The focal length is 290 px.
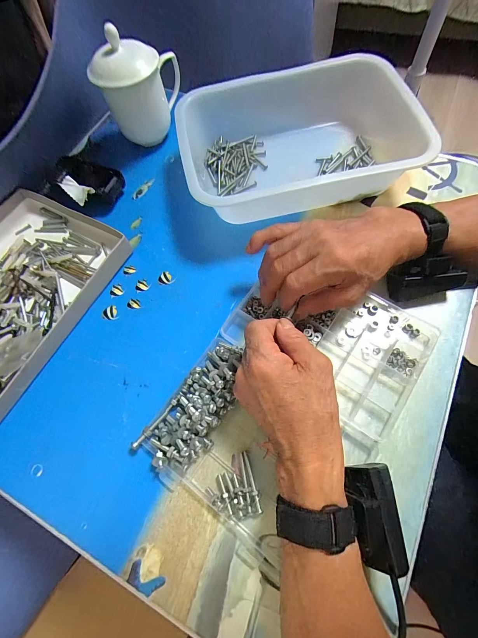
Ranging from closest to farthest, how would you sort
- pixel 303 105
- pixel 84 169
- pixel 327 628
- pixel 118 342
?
1. pixel 327 628
2. pixel 118 342
3. pixel 84 169
4. pixel 303 105

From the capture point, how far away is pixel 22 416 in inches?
12.28

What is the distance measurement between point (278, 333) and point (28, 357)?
0.255 metres

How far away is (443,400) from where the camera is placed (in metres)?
0.288

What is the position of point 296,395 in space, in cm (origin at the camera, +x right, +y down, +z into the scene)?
(4.4, 5.8, 22.2)

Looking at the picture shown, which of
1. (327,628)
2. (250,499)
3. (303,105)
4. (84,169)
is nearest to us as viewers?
(327,628)

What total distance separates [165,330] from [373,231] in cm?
24.2

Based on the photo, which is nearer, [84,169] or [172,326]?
[172,326]

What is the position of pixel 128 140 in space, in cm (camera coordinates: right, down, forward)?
(-17.2, -27.6, 45.5)

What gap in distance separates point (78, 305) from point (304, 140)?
15.54 inches

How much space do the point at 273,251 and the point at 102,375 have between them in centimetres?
22.8

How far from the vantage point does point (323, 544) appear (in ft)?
0.646

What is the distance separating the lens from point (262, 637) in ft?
0.754

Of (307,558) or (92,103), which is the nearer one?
(307,558)

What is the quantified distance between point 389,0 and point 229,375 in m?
1.929

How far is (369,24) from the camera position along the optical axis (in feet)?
3.773

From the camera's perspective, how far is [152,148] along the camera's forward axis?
1.501 ft

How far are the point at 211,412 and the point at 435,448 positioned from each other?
0.211 m

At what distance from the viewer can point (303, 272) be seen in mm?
261

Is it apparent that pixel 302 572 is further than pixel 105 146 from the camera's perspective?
No

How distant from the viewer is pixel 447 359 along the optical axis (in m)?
0.303

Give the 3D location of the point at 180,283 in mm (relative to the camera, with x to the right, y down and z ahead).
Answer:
(-72, -44, 366)

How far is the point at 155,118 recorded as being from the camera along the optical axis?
1.400ft
